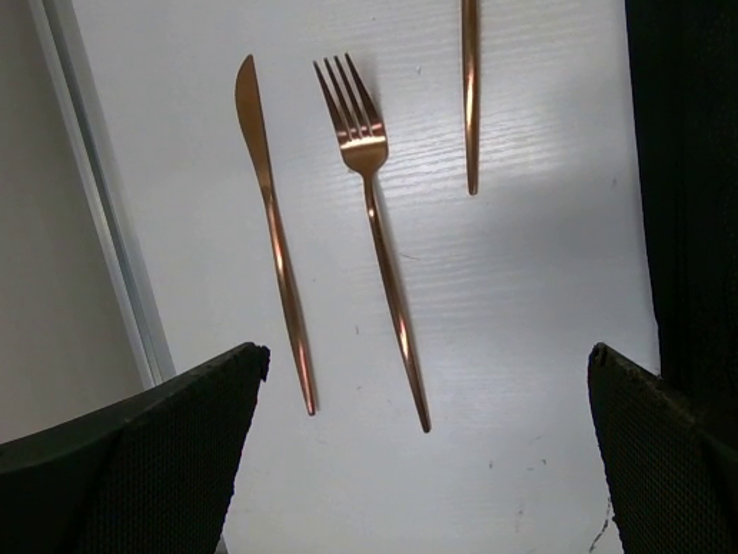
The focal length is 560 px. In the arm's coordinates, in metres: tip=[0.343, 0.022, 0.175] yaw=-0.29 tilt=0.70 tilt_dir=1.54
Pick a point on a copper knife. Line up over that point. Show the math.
Copper knife: pixel (278, 238)
Where the gripper would land: (497, 259)
Gap right in the picture ≈ -0.128 m
Gap up in the picture ≈ 0.008 m
Picture right, in the arm's axes = (cos(yaw), sin(yaw)) = (cos(-0.29), sin(-0.29)) = (0.958, -0.286)
Picture up, in the arm's axes = (-sin(yaw), cos(yaw)) = (0.286, 0.958)
Move = gap right · picture right + gap up · picture up = -0.128 · (0.958, -0.286) + 0.008 · (0.286, 0.958) = (-0.120, 0.044) m
Goal = tip + move = (0.343, 0.022) + (-0.120, 0.044) = (0.223, 0.066) m
Distance to move = √((-0.120)² + 0.044²) = 0.128 m
Already lined up (within 0.02 m)? 0.128 ≥ 0.02, so no
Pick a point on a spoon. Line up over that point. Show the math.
Spoon: pixel (469, 70)
Where the gripper would land: (497, 259)
Gap right in the picture ≈ -0.015 m
Gap up in the picture ≈ 0.097 m
Picture right, in the arm's axes = (cos(yaw), sin(yaw)) = (cos(-0.29), sin(-0.29)) = (0.958, -0.286)
Picture up, in the arm's axes = (-sin(yaw), cos(yaw)) = (0.286, 0.958)
Move = gap right · picture right + gap up · picture up = -0.015 · (0.958, -0.286) + 0.097 · (0.286, 0.958) = (0.013, 0.097) m
Goal = tip + move = (0.343, 0.022) + (0.013, 0.097) = (0.356, 0.119) m
Distance to move = √(0.013² + 0.097²) = 0.098 m
Already lined up (within 0.02 m)? 0.098 ≥ 0.02, so no
